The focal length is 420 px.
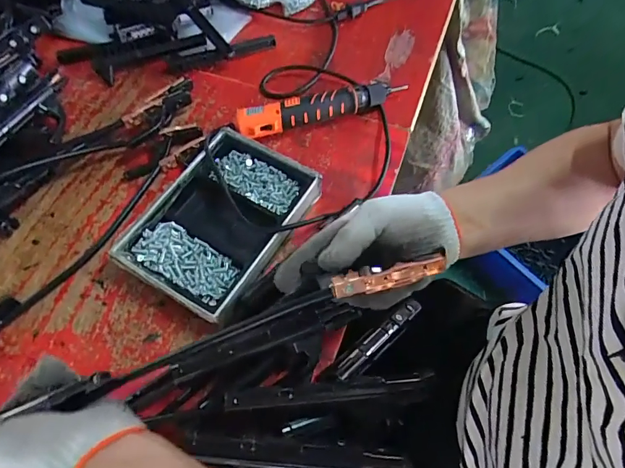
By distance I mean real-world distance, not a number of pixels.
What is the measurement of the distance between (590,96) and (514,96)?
1.121 feet

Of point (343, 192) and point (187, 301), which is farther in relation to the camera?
point (343, 192)

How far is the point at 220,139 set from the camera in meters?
0.57

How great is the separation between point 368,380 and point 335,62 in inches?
21.19

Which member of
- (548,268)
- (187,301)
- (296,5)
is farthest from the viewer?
(296,5)

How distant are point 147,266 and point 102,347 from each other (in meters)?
0.10

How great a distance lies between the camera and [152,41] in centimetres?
66.3

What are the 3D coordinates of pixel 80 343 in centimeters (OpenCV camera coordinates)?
(-26.0, 12.3, 46.8)

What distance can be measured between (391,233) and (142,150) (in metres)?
0.39

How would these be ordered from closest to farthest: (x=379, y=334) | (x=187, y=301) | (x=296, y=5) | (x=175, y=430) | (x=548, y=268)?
(x=175, y=430) < (x=187, y=301) < (x=379, y=334) < (x=548, y=268) < (x=296, y=5)

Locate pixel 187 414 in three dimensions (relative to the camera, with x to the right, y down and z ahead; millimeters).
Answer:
(-120, 173, 403)

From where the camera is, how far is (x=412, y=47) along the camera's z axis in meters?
0.72

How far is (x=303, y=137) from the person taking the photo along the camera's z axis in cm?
62.5

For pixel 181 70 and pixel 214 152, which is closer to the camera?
pixel 214 152

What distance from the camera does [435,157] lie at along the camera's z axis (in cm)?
115.1

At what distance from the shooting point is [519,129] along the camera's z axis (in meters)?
1.60

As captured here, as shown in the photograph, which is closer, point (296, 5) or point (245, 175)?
point (245, 175)

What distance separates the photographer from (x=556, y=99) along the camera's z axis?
1.63 meters

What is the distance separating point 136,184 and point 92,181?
6.2 cm

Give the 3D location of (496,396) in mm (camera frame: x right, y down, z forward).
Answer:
(170, 150, 392)

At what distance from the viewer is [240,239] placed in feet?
1.69

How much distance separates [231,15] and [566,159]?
60.1 centimetres

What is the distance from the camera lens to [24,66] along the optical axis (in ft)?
1.72
